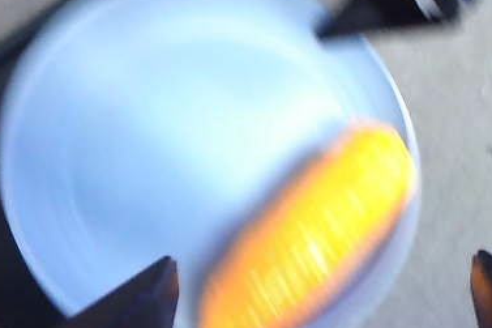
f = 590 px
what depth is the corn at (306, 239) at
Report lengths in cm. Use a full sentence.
In this image, the depth of the corn at (306, 239) is roughly 30.7 cm.
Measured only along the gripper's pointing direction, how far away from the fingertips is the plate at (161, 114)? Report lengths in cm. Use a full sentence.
Only counting the approach direction, the plate at (161, 114) is forward of the fingertip plane by 19.4 cm.
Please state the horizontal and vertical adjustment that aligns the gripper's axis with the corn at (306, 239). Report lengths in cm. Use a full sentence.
In the gripper frame, pointing the fingers straight at the corn at (306, 239) calls for a shift of 1.2 cm to the left and 9.1 cm down.
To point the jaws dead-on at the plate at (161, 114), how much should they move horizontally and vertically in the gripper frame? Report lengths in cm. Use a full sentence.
The sideways and vertical offset from the gripper's axis to the plate at (161, 114) is 8.9 cm to the left and 3.3 cm down.
